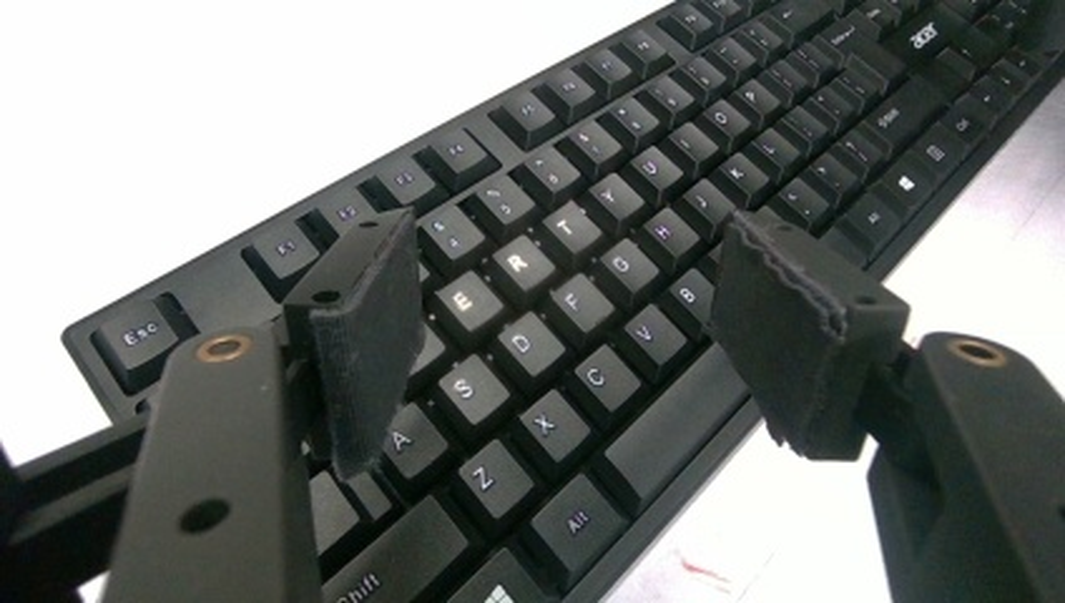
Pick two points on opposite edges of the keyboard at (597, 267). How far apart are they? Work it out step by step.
Real size ≈ 13.0 cm
Edges: (503, 93), (710, 473)
Size in pixels = √((710 - 503)² + (473 - 93)²) = 433 px
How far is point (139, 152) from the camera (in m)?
0.169
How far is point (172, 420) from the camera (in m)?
0.062
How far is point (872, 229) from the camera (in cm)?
17.8
